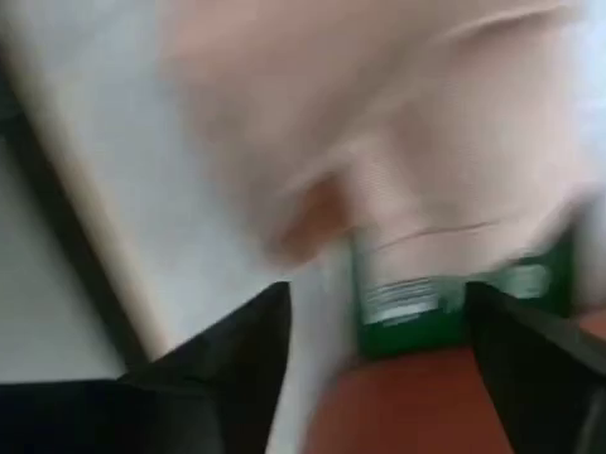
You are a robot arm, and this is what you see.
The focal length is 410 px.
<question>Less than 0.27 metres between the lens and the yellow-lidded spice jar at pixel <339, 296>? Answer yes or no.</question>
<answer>No yellow-lidded spice jar in view</answer>
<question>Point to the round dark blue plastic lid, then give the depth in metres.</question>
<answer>No round dark blue plastic lid visible</answer>
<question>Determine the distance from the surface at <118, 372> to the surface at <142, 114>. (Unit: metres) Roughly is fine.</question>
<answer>Roughly 0.11 metres</answer>
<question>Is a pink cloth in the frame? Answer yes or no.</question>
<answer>Yes</answer>
